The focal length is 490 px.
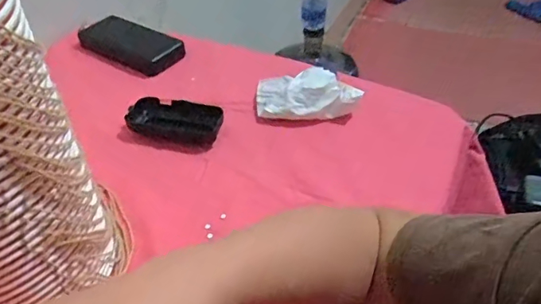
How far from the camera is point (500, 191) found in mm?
624

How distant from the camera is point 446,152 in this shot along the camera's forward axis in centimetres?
59.6

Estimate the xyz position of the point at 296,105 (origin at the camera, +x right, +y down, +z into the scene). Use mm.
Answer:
(31, -56, 583)

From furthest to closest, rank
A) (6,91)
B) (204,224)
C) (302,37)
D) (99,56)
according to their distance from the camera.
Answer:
(302,37)
(99,56)
(204,224)
(6,91)

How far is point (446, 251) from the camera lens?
315mm

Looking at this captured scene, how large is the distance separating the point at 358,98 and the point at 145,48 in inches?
13.20

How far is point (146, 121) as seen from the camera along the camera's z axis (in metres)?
0.571

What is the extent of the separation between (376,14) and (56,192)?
1961 mm

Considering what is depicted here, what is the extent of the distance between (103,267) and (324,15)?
1.011 m

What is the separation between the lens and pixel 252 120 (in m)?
0.590

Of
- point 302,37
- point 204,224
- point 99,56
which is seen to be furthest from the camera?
point 302,37

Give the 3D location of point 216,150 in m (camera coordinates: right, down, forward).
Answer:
(-0.061, -0.002, 0.545)

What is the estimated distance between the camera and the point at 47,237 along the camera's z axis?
33.6cm

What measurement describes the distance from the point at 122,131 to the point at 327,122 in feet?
0.798

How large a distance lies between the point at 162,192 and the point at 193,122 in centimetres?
9.7

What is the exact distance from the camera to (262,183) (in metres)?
0.513

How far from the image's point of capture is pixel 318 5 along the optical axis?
4.008 ft

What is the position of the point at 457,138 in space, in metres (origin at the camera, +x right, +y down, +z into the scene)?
(0.230, -0.017, 0.599)

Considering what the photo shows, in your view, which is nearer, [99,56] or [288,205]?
[288,205]

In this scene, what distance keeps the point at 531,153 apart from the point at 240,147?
0.412 meters

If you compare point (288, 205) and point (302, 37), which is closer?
point (288, 205)

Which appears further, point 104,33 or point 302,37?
point 302,37

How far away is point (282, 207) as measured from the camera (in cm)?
49.7
